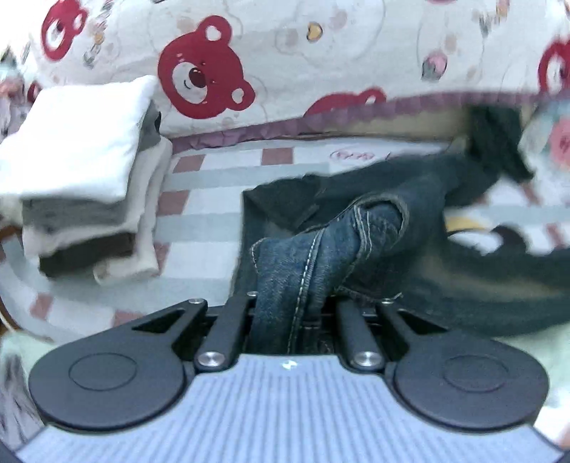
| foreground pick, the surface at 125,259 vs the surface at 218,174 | The surface at 125,259. |
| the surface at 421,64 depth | 43.5 cm. |
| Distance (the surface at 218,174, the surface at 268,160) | 11.5 cm. |
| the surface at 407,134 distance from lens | 56.8 cm. |
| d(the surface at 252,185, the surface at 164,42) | 36.6 cm. |
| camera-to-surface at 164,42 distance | 41.5 cm. |
